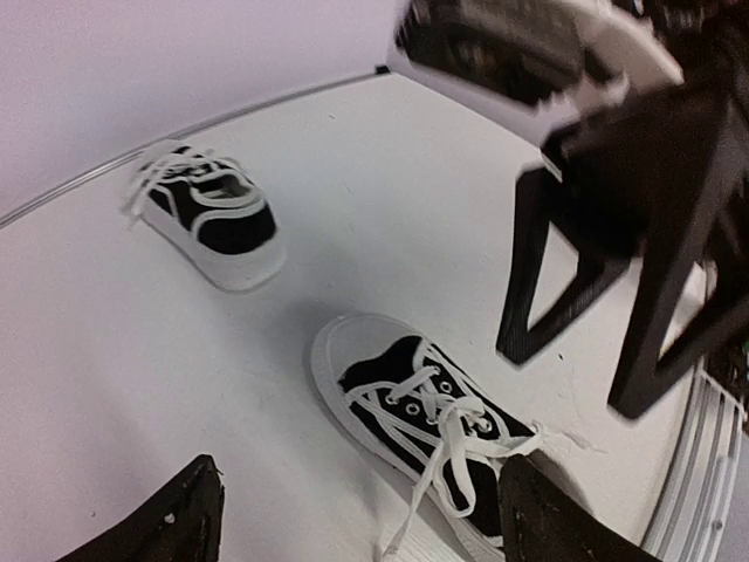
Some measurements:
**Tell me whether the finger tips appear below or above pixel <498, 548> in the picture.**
above

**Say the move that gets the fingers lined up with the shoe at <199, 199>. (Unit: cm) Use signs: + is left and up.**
(14.0, 0.9)

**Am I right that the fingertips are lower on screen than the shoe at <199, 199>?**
yes

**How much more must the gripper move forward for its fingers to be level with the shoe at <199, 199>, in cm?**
24.6

